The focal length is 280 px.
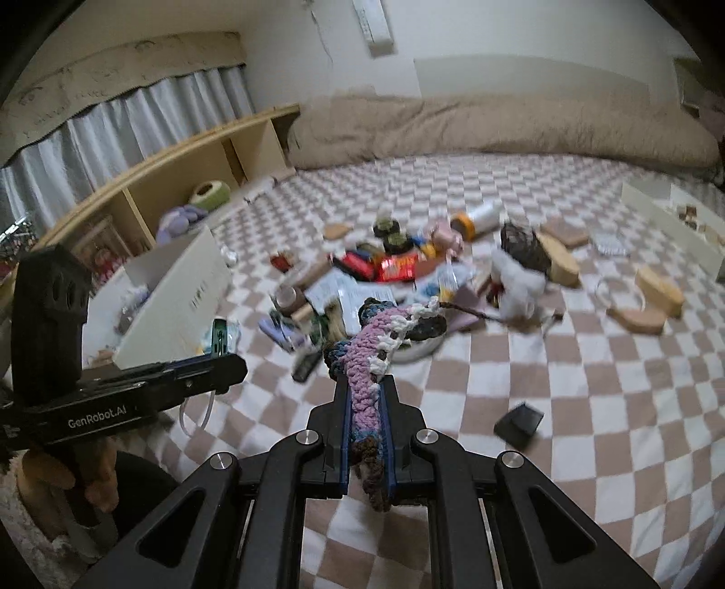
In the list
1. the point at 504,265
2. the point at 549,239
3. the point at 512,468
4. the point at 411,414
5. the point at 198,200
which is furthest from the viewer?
the point at 198,200

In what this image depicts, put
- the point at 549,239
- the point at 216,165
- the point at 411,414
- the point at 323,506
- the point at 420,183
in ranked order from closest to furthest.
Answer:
the point at 411,414 < the point at 323,506 < the point at 549,239 < the point at 420,183 < the point at 216,165

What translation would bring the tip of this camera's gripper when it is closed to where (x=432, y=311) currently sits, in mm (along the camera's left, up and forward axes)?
(-36, 37, 21)

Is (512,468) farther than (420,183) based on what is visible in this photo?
No

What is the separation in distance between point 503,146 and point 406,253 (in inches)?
26.58

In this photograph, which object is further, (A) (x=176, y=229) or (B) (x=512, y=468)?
(A) (x=176, y=229)

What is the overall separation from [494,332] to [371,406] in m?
0.213

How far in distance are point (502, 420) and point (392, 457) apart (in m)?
0.161

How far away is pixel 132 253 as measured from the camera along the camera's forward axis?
1.958 ft

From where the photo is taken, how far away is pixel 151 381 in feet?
0.339

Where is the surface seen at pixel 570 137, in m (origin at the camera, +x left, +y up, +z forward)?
(-0.672, 0.573, 0.592)

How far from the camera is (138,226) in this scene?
1.755 ft

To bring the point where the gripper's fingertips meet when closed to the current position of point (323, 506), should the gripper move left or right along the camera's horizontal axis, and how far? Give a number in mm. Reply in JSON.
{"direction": "left", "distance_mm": 33}

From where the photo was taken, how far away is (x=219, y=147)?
38.06 inches

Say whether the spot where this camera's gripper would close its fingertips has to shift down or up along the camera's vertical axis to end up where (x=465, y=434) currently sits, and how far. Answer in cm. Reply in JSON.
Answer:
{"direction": "down", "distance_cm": 6.1}

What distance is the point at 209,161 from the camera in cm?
93.7

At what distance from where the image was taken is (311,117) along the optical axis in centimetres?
93.8

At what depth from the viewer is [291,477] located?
0.061 metres

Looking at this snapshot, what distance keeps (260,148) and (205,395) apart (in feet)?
3.679

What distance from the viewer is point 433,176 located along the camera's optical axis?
2.210 ft

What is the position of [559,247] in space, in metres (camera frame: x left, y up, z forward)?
(-0.266, 0.089, 0.310)

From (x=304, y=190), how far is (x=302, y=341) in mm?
653

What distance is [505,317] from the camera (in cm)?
27.8

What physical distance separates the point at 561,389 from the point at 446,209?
419mm

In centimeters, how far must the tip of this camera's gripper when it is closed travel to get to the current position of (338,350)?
2.3

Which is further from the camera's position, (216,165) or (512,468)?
(216,165)

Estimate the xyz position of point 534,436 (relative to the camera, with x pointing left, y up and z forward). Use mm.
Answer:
(-133, -98, 177)
